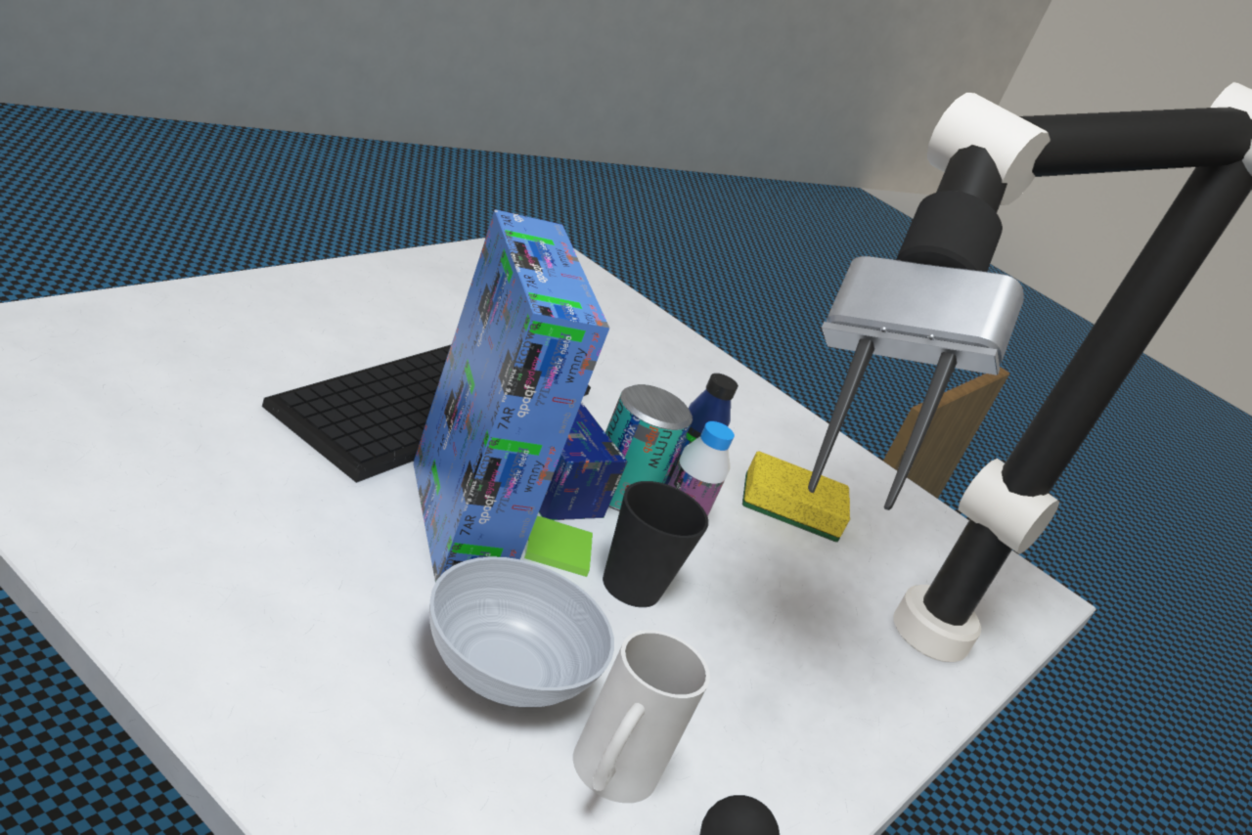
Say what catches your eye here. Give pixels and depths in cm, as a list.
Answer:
- sponge (792,499): 132.3 cm
- box (507,392): 96.2 cm

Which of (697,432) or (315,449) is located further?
(697,432)

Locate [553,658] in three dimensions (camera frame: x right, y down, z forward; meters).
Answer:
(-0.059, 0.194, 1.021)

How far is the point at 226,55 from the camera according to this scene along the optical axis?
12.564 feet

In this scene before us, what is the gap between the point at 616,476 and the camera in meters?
1.200

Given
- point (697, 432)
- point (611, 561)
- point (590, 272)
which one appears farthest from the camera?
point (590, 272)

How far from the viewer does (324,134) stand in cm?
417.0

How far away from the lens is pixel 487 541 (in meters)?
1.040

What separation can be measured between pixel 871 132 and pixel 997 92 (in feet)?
2.574

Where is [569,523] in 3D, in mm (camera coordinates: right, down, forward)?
(-53, 100, 1201)

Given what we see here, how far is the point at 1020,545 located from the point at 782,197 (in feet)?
14.192

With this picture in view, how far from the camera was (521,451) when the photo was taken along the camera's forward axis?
99.6 cm

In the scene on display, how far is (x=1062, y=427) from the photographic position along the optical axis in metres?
1.118

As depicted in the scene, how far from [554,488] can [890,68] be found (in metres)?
4.758

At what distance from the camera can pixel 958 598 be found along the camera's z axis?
120.1cm

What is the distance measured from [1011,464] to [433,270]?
0.746 m

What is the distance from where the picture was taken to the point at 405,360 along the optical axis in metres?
1.321

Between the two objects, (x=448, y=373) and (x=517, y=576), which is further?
(x=448, y=373)
